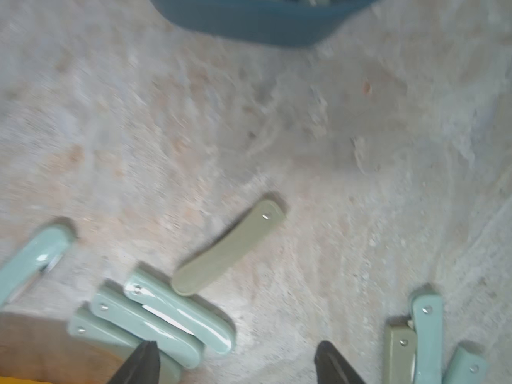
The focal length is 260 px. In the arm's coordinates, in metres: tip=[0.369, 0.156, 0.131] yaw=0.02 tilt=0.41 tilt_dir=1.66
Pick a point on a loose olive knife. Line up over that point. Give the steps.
Loose olive knife: pixel (229, 249)
Going straight down, the gripper lands at: (241, 259)
Gap right in the picture ≈ -0.010 m
Gap up in the picture ≈ 0.007 m
Picture right, in the arm's axes = (cos(yaw), sin(yaw)) = (cos(0.02), sin(0.02)) = (1.000, 0.020)
Picture up, in the arm's axes = (-sin(yaw), cos(yaw)) = (-0.020, 1.000)
Move = gap right × picture right + gap up × picture up = -0.010 × (1.000, 0.020) + 0.007 × (-0.020, 1.000) = (-0.010, 0.007) m
New position = tip + move = (0.369, 0.156) + (-0.010, 0.007) = (0.359, 0.163) m
Length of the move = √((-0.010)² + 0.007²) = 0.012 m
Lined up before moving (within 0.02 m)? 0.012 < 0.02, so yes
